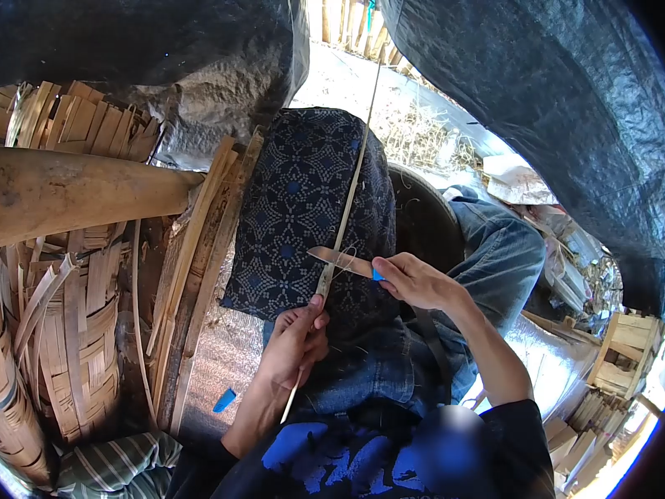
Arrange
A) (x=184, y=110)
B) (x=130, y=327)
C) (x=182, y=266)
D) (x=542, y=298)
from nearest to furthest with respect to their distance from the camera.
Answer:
1. (x=182, y=266)
2. (x=130, y=327)
3. (x=184, y=110)
4. (x=542, y=298)

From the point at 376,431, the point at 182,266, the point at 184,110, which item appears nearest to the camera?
the point at 376,431

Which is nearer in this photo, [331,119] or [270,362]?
[270,362]

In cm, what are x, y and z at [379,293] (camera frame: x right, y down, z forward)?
(6.6, 6.0, 34.6)

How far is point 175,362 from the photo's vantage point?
45.9 cm

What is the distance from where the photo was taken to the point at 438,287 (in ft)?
0.998

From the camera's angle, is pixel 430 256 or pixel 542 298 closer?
pixel 430 256

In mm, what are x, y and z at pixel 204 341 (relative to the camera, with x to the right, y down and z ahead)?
(-266, 200, 467)

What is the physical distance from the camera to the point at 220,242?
425 mm

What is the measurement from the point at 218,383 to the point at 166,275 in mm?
274

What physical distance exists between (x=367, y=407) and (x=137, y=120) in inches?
20.96

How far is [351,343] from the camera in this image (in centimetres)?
32.8

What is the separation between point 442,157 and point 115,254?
1.151 metres

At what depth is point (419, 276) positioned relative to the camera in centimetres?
31.0

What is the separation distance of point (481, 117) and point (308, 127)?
1.568 ft

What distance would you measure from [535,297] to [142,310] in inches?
70.90

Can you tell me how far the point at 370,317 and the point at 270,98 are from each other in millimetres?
468

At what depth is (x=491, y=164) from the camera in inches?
38.31

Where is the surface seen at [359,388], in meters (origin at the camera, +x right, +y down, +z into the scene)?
(0.036, 0.168, 0.275)

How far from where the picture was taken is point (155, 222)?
18.16 inches

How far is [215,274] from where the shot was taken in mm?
438

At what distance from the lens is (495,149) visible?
958mm
